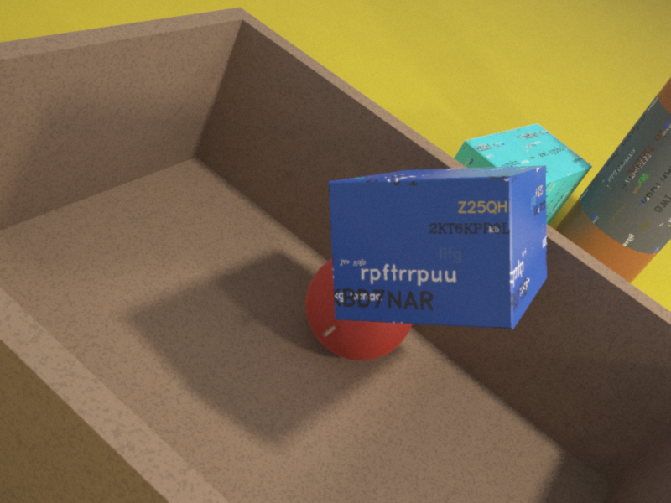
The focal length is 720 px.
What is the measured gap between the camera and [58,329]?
1.266ft

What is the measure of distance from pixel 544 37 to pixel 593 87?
156mm

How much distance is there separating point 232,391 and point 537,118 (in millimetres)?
646

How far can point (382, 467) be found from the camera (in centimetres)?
40.2

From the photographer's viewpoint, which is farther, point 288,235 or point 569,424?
point 288,235

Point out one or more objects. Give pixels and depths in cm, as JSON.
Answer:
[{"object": "box", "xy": [439, 246], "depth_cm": 31.1}]

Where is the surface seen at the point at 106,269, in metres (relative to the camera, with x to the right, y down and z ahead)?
(-0.137, 0.011, 0.432)

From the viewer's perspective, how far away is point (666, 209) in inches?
24.27

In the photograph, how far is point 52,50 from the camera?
36.6 centimetres

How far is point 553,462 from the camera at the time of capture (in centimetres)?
45.8

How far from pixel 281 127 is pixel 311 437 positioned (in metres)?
0.216

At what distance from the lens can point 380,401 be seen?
1.439 ft

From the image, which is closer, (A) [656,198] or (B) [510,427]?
(B) [510,427]

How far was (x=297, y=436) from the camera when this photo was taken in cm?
39.5

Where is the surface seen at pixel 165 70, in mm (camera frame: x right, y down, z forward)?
(-107, -114, 453)

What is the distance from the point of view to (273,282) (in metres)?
0.481

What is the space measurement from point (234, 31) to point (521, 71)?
640mm

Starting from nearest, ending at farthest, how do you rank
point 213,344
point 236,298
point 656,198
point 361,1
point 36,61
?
point 36,61 < point 213,344 < point 236,298 < point 656,198 < point 361,1
